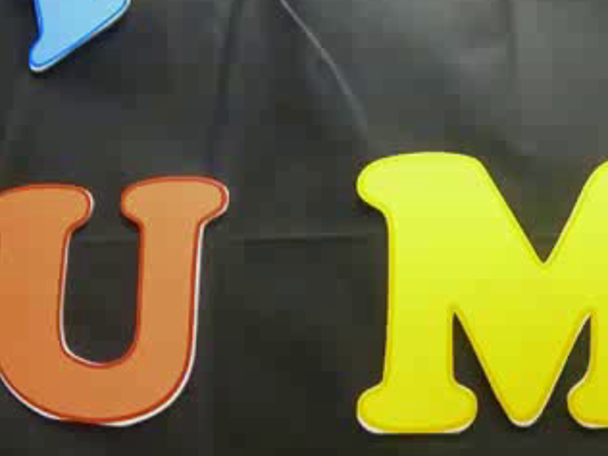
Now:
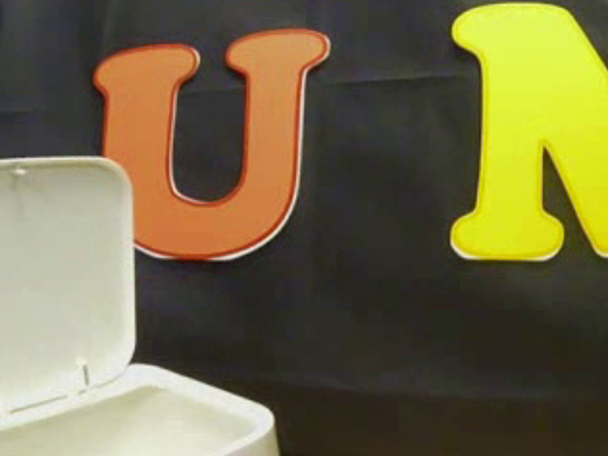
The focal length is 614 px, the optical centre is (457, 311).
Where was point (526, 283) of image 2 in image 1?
[437, 453]
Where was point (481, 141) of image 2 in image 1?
[388, 308]
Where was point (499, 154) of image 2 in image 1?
[406, 322]
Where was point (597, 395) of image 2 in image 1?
out of view
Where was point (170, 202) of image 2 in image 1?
[61, 360]
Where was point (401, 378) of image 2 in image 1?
out of view
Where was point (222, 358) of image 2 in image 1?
out of view
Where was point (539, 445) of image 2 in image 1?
out of view
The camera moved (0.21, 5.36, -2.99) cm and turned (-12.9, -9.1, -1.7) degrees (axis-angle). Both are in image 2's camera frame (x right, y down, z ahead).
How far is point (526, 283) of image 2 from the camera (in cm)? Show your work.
Match in image 1: (437, 453)
Lens distortion: too large to triangulate
Depth: about 62.0 cm
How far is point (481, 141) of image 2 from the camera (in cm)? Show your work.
Match in image 1: (388, 308)
Lens distortion: too large to triangulate
Depth: about 59.6 cm
